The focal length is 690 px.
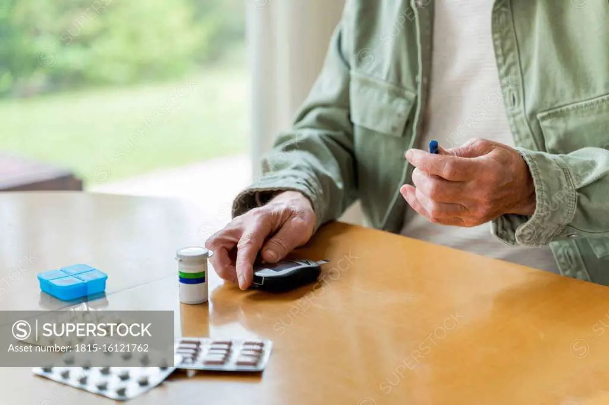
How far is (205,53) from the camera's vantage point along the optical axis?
4.53m

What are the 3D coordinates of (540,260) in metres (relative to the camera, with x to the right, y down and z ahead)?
(0.41, 0.10, 1.20)

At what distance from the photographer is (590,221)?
99 cm

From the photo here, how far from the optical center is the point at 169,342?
764 mm

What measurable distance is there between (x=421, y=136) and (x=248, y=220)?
17.7 inches

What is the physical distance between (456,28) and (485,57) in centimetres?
9

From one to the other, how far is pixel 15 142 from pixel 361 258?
363cm

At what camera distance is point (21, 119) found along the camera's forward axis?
4.17 m

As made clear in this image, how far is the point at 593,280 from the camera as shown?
116 centimetres

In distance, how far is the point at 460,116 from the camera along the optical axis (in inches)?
50.3

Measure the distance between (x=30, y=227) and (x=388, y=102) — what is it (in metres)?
0.70

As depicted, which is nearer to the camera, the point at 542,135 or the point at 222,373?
the point at 222,373

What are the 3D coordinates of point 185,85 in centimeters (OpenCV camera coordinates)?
(-79, -78, 460)

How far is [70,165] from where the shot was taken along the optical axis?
4129mm

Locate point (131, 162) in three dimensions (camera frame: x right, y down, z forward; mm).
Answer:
(-1076, -250, 4277)

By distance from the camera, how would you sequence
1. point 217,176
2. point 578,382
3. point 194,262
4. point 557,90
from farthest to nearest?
1. point 217,176
2. point 557,90
3. point 194,262
4. point 578,382

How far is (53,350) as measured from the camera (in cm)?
76

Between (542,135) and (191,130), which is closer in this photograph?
(542,135)

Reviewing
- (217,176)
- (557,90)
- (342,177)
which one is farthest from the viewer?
(217,176)

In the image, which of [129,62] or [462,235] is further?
[129,62]

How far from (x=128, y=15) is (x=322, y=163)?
10.5 feet

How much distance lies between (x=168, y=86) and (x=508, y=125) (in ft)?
12.2

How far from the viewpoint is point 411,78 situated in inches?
51.8
